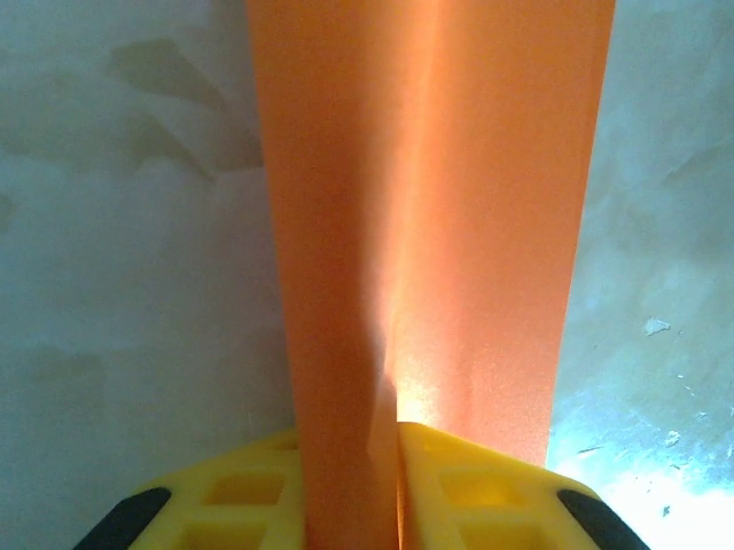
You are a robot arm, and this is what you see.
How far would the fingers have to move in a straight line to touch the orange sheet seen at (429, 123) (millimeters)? 64
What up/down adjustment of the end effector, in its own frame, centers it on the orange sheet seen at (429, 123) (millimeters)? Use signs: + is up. 62
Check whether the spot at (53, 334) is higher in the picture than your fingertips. yes
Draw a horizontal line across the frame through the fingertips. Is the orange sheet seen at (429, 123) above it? yes
